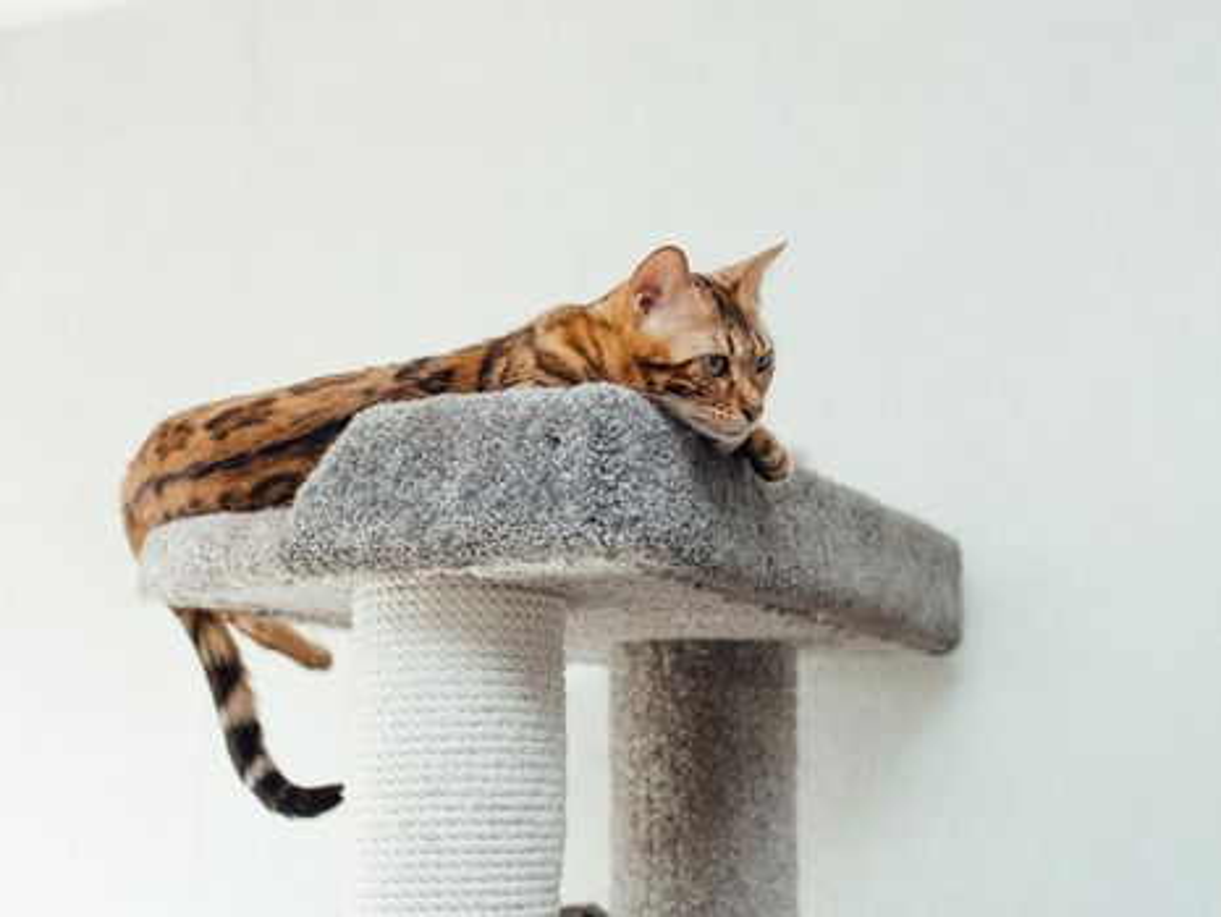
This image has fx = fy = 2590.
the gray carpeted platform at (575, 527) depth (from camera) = 139.8 cm.
